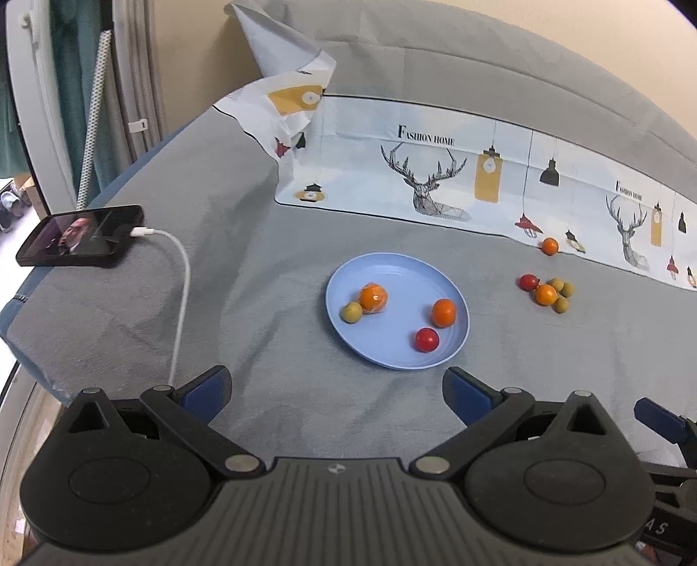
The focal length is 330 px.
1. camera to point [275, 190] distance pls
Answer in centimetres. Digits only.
55.0
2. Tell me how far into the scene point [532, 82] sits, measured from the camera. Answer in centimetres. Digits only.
51.3
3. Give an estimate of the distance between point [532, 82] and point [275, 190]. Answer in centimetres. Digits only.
61.5
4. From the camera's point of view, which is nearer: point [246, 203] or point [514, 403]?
point [514, 403]
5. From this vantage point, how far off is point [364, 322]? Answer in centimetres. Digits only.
41.8
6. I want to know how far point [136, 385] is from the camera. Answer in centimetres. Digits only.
21.2
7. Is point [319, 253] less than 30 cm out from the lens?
No
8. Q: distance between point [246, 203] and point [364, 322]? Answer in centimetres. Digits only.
23.4
